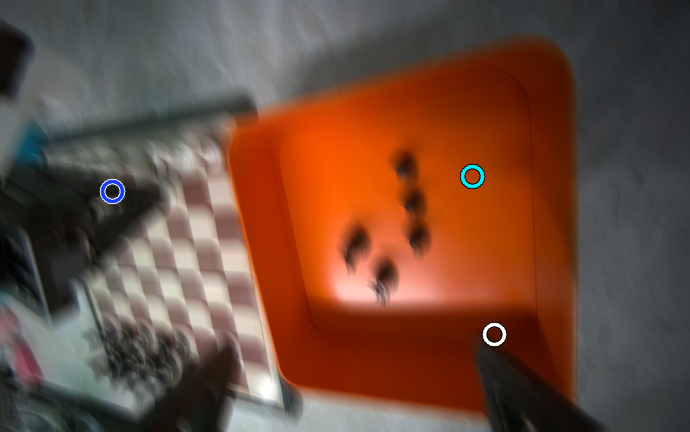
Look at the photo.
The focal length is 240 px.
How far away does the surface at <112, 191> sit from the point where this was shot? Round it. 0.17 m
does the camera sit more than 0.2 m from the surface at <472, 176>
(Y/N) N
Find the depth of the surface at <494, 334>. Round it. 0.18 m
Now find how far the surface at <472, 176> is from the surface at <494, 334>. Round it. 0.11 m
